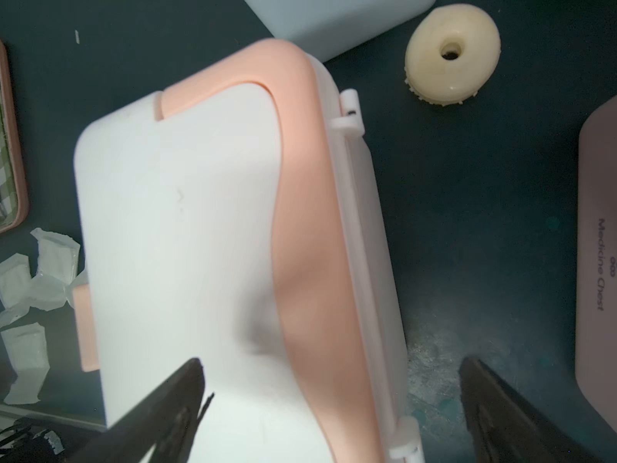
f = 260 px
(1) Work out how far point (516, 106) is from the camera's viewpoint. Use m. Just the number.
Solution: 0.202
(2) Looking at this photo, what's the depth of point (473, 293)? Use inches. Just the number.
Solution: 8.5
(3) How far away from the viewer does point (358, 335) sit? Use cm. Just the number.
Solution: 10.1
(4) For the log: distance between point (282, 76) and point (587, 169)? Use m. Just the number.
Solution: 0.224
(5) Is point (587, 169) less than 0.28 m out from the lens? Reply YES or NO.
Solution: YES
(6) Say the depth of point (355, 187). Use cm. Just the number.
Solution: 11.1
